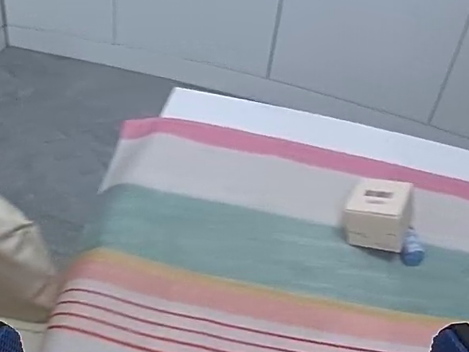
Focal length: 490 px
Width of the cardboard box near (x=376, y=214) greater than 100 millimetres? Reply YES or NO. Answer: NO.
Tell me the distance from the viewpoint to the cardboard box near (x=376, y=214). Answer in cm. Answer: Around 40.2 centimetres.
